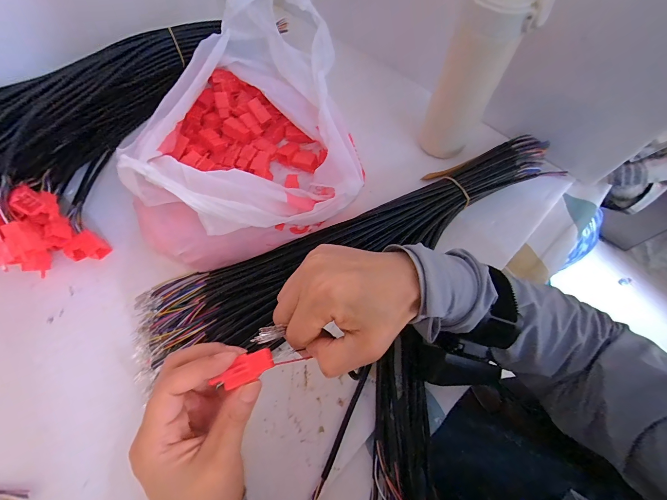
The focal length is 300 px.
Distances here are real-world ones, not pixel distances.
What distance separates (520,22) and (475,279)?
22.7cm

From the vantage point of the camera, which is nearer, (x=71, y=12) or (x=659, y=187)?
(x=659, y=187)

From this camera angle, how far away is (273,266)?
1.056 ft

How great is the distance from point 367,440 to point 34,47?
0.720m

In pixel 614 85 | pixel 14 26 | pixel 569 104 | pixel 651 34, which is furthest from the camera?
pixel 14 26

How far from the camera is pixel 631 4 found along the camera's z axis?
0.850ft

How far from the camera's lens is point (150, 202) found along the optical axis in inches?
11.49

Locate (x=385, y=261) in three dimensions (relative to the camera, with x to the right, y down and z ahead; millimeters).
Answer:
(38, 9, 220)

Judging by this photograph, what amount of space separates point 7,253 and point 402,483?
405mm

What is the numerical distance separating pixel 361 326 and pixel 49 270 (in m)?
0.359

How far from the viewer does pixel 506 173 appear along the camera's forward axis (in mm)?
361

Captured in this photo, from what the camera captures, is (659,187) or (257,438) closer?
(257,438)

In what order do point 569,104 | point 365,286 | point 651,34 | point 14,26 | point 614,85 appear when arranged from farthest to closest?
point 14,26, point 569,104, point 614,85, point 651,34, point 365,286

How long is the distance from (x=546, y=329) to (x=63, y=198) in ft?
1.795

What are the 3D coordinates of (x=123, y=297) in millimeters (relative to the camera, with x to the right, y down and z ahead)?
(-226, 51, 321)

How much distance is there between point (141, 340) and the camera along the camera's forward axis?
0.916 ft

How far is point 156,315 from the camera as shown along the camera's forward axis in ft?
0.951

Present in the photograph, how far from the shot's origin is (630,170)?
0.368 metres

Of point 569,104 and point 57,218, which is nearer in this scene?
point 57,218

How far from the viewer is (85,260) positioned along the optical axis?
1.111 feet

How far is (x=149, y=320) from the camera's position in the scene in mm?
287

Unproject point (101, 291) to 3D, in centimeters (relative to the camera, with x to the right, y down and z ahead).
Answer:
(-25.1, 4.5, 32.3)

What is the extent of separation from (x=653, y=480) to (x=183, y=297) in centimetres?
40.6
